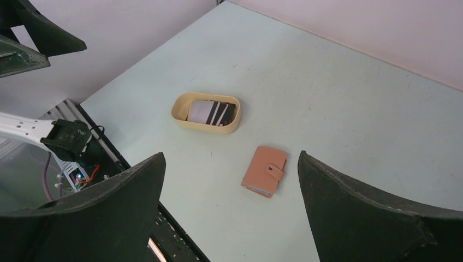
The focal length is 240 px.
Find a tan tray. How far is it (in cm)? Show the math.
Position in the image: (180, 108)
Endpoints: (172, 107), (240, 117)
Apparent size = √((240 − 172)² + (117 − 107)²) = 69 px
Physical size ≈ 19.7 cm
Distance = focal length × physical size / apparent size = 240 × 19.7 / 69 = 68.5 cm
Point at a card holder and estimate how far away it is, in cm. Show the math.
Position in the image: (264, 174)
Endpoints: (256, 192), (276, 149)
Apparent size = √((276 − 256)² + (192 − 149)²) = 47 px
Physical size ≈ 11.2 cm
Distance = focal length × physical size / apparent size = 240 × 11.2 / 47 = 57.2 cm
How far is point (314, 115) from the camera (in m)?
0.614
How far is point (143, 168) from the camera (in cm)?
11.3
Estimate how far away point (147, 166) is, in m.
0.117
